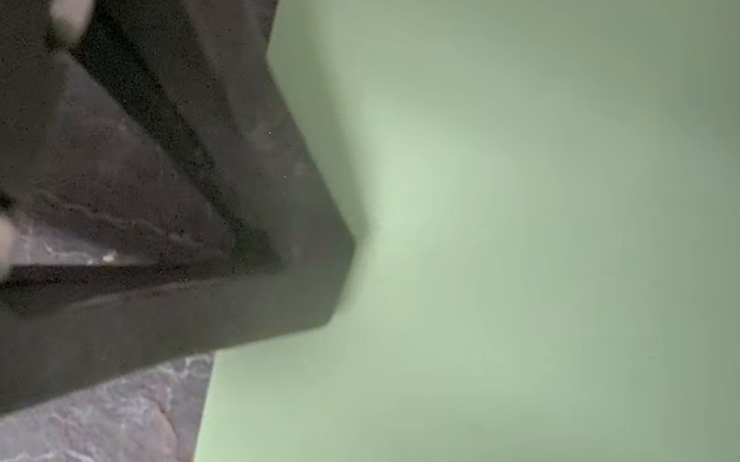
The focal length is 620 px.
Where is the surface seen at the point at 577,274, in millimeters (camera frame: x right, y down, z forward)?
(30, 8, 113)

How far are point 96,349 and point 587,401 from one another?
79 millimetres

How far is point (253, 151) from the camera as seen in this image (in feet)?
0.27

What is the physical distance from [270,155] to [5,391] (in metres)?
0.05

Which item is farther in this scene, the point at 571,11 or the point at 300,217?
the point at 571,11

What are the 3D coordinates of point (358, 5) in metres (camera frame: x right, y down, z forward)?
(-0.004, -0.036, 0.123)

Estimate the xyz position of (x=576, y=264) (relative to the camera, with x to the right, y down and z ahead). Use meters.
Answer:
(0.030, 0.006, 0.114)

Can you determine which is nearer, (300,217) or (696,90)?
(300,217)

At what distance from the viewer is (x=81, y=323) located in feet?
0.19

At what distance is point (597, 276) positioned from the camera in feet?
0.37

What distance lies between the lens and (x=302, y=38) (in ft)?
0.40

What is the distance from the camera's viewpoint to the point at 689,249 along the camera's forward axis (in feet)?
0.38

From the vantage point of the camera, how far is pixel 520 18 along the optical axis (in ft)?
0.40

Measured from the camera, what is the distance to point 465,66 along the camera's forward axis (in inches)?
4.75

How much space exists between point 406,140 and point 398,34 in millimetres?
18

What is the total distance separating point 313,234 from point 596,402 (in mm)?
50

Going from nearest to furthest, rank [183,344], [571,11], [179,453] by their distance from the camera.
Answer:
[183,344]
[179,453]
[571,11]

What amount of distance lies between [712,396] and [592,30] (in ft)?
0.18

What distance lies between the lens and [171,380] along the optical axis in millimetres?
105

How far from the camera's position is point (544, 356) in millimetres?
110

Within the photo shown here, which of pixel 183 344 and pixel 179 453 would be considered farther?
pixel 179 453

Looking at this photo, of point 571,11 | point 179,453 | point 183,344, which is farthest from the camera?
point 571,11
